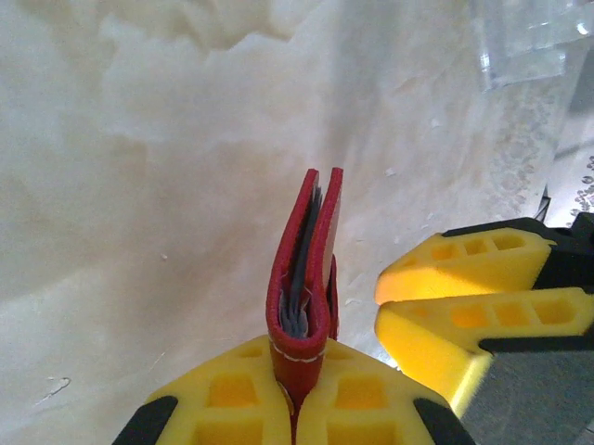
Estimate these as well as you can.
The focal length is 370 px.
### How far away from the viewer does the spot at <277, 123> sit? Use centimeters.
13.8 cm

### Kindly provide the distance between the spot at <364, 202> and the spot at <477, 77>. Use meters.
0.143 m

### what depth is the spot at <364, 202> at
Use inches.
7.8 in

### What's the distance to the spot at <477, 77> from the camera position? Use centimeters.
25.6 cm

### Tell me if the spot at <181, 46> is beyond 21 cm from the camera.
No

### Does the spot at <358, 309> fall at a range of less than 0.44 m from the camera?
Yes

